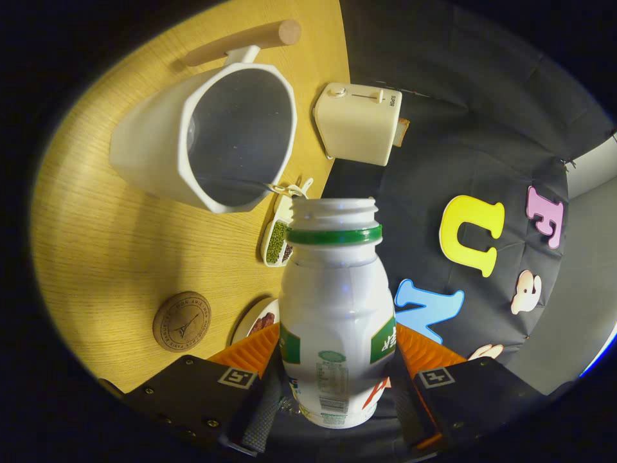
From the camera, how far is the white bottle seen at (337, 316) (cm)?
Estimated at 7.7 cm.
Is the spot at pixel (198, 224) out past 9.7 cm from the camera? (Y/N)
Y
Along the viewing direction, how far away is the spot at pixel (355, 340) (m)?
About 0.076 m from the camera.
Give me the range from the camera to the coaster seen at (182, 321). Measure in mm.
206 mm or so.
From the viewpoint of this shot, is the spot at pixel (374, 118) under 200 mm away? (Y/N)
N
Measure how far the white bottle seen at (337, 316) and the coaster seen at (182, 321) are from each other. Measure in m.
0.234 m
